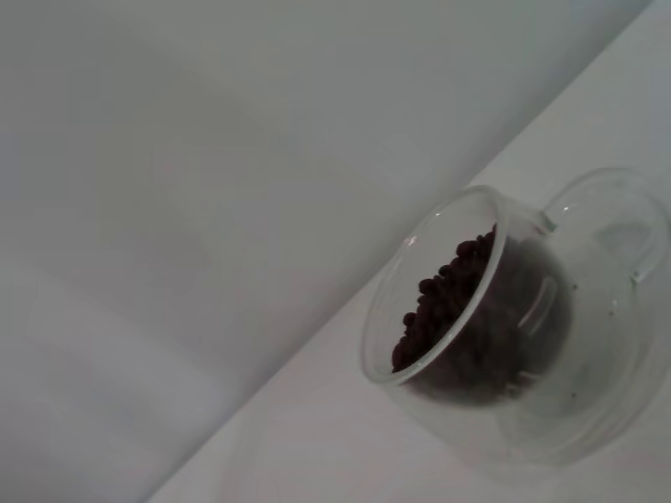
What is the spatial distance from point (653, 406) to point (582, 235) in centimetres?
11.0

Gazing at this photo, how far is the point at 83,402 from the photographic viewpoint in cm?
70.6

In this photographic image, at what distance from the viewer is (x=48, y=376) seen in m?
0.682

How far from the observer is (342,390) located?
47.4 centimetres

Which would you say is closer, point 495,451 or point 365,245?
point 495,451

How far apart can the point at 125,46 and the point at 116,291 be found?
0.797 ft

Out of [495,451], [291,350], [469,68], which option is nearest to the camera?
[495,451]

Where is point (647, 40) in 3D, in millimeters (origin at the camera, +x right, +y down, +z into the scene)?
(175, -122, 368)

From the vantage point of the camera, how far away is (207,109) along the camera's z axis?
0.484m

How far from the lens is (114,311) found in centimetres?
62.1

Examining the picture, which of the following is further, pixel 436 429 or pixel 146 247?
pixel 146 247

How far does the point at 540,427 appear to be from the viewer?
26.6 centimetres

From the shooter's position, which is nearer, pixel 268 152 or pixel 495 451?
pixel 495 451

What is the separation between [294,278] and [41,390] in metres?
0.328

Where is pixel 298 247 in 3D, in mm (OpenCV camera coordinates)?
(-39, -5, 562)

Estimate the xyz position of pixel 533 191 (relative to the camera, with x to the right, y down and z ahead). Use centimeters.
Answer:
(11.5, -3.7, 38.5)

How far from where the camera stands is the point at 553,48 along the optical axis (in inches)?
17.34

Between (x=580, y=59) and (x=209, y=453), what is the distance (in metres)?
0.533

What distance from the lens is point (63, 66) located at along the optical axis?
0.468 meters

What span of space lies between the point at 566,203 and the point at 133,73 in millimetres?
319

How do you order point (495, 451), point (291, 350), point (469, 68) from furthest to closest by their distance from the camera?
point (291, 350)
point (469, 68)
point (495, 451)

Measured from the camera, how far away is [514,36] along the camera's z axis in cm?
43.8

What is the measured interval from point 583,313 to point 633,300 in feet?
0.093
